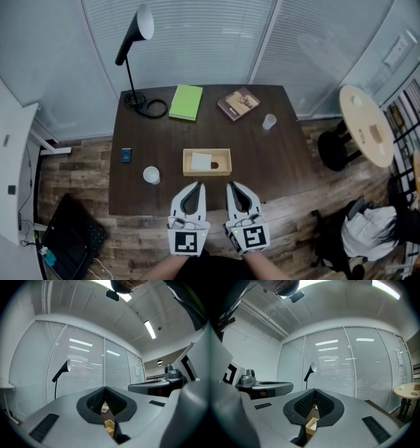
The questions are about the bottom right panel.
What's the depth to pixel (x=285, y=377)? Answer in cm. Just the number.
125.3
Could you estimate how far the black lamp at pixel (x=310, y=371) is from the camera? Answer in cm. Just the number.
71.5
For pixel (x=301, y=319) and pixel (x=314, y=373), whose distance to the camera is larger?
pixel (x=301, y=319)
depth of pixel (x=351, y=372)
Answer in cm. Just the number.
77.8
